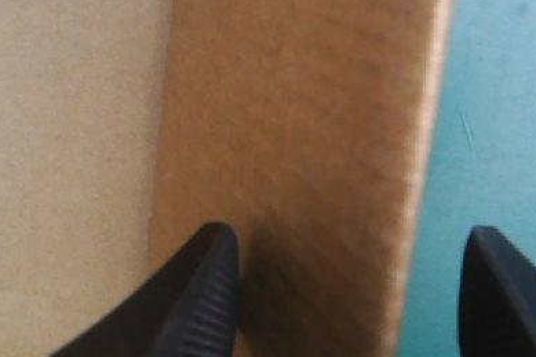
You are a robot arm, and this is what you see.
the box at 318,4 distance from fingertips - 4.9 cm.
